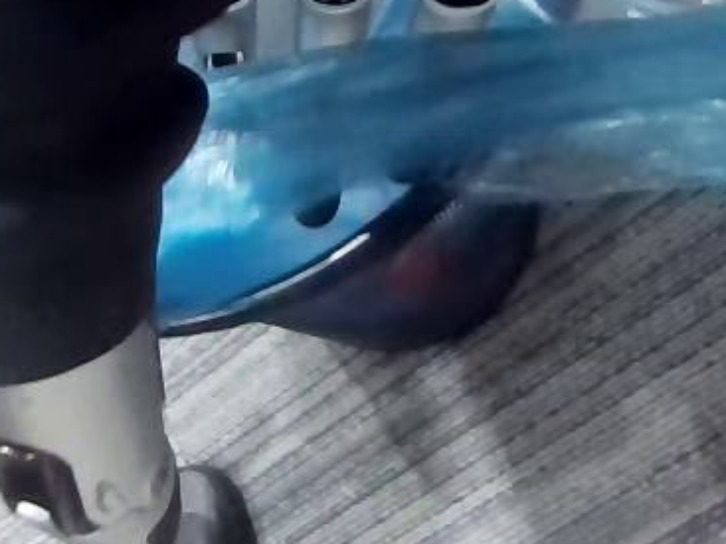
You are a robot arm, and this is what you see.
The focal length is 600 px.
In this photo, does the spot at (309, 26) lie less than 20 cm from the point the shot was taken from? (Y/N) Y.
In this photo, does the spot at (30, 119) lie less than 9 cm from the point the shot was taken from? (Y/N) Y.
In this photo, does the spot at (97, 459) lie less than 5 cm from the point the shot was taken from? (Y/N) N.
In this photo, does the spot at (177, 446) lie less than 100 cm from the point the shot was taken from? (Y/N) Y.
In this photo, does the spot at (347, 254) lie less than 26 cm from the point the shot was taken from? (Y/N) Y.
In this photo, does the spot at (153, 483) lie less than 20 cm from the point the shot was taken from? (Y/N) Y.
